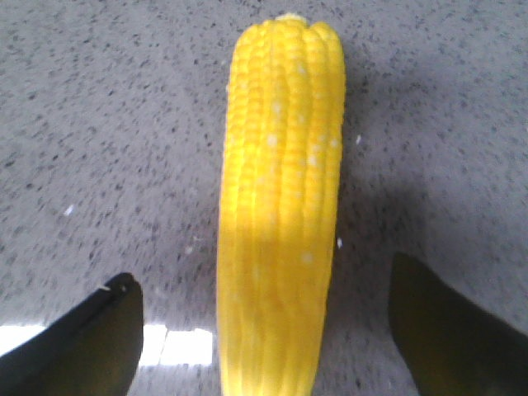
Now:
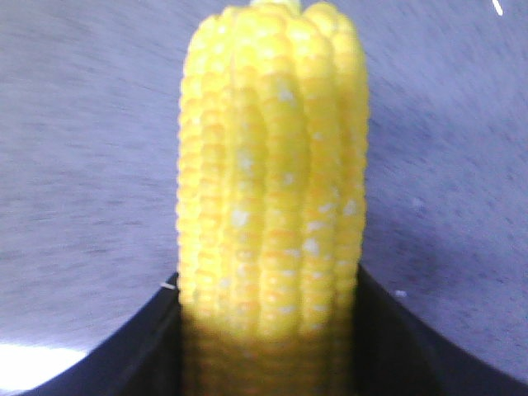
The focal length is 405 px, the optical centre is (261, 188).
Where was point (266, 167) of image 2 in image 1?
moved
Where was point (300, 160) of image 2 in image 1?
moved
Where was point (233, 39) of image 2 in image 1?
moved
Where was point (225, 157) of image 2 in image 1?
moved
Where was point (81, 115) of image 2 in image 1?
out of view
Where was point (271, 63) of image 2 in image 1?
moved
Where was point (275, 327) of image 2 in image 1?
moved
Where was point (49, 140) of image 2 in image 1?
out of view
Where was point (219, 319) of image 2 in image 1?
moved
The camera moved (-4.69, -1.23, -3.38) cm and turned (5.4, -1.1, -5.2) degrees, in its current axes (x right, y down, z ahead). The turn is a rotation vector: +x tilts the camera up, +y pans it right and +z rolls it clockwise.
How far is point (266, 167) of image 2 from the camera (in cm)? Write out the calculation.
Match in image 1: it moved, so can't triangulate
Depth by eye ≈ 9.2 cm
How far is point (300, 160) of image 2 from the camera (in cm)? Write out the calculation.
Match in image 1: it moved, so can't triangulate
Depth by eye ≈ 9.3 cm
